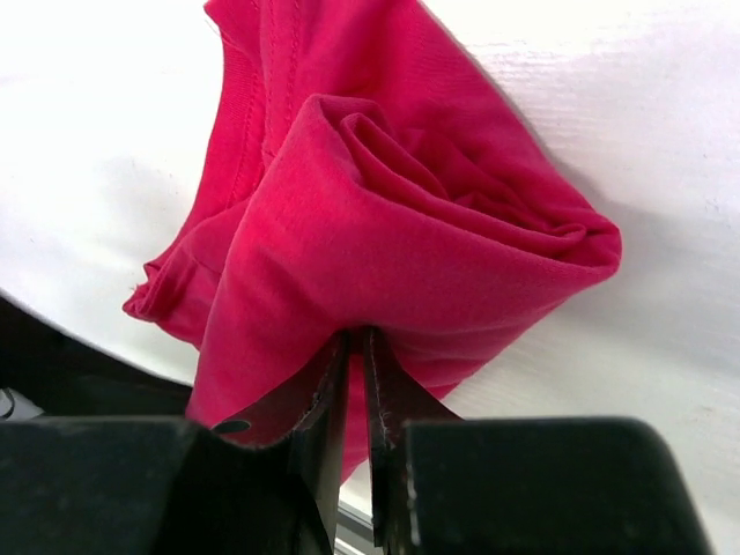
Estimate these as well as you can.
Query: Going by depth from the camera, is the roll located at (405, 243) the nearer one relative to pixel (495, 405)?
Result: yes
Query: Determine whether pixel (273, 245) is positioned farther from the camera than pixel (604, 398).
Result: no
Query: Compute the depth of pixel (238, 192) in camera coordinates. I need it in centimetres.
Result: 21 centimeters
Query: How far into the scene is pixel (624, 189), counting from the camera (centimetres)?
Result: 13 centimeters
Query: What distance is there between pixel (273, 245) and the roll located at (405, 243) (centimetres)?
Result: 4 centimeters
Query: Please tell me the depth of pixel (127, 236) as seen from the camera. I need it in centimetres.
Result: 30 centimeters
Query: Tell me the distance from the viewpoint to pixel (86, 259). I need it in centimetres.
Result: 34 centimeters
